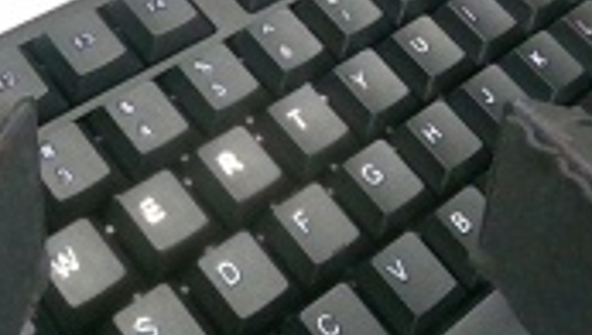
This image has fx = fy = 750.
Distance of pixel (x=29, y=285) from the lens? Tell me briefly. Pixel (x=29, y=285) appears at a camera distance of 9.8 cm.
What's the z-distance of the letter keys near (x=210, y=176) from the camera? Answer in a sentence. From where the picture was taken, the letter keys near (x=210, y=176) are about 14.6 cm away.
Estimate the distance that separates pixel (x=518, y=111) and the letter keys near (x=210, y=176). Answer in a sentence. The estimated distance from the letter keys near (x=210, y=176) to pixel (x=518, y=111) is 6.3 cm.
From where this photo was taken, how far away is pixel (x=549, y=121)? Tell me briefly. The distance between the lens and pixel (x=549, y=121) is 10.2 cm.
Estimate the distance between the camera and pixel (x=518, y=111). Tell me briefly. The image puts pixel (x=518, y=111) at a depth of 10.5 cm.
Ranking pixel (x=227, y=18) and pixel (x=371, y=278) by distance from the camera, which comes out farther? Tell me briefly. For pixel (x=227, y=18) versus pixel (x=371, y=278), the deeper object is pixel (x=227, y=18).
